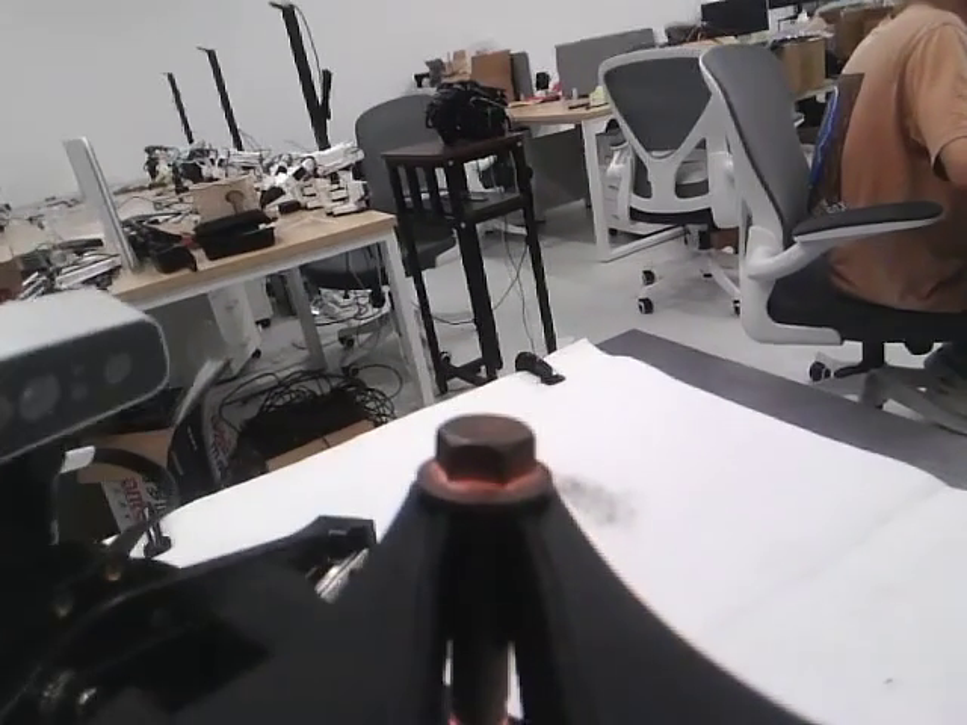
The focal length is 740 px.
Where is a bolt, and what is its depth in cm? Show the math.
Location: (478, 446)
Edges: (437, 449), (534, 449)
Apparent span = 534 - 437 = 97 px
Physical span: about 1.5 cm
Distance = focal length * physical span / apparent span = 740 * 1.5 / 97 = 11.4 cm
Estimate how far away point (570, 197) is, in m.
4.28
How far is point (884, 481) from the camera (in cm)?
52.8
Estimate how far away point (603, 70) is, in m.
2.67
